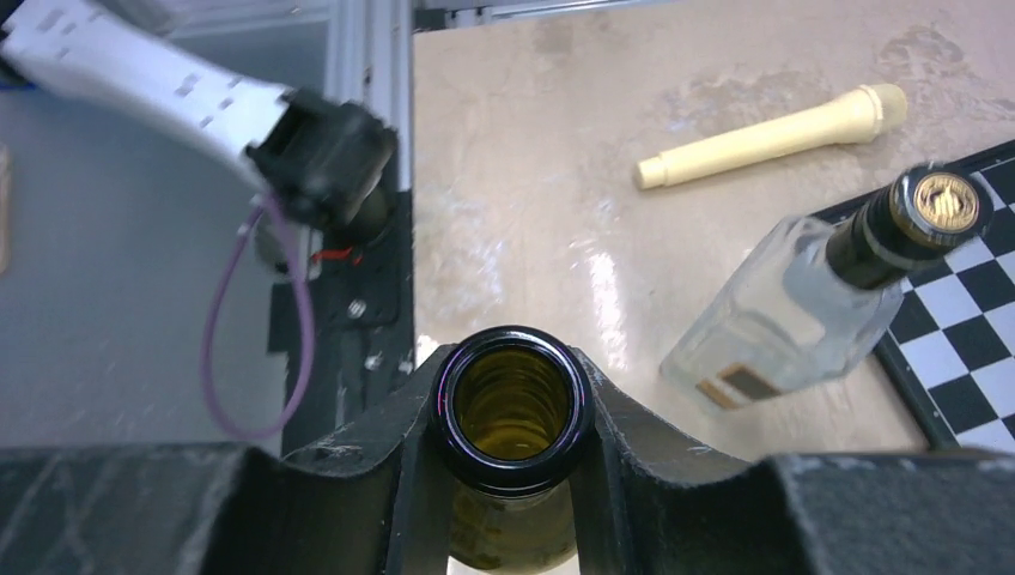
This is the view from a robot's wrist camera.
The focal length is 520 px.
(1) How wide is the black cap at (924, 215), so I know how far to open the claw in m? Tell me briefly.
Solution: Best guess: 0.029 m.
